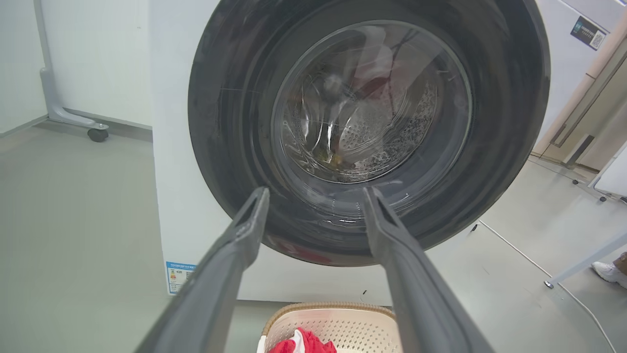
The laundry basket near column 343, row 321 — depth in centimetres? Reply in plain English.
51.8 cm.
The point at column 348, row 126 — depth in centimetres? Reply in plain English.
39.2 cm.
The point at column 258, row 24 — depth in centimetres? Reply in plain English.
25.6 cm.
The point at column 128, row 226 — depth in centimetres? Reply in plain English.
63.5 cm.
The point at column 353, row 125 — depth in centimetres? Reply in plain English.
39.2 cm.
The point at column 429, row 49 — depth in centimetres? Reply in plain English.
30.2 cm.
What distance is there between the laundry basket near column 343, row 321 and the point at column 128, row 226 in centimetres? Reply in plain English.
Estimated: 61.4 cm.
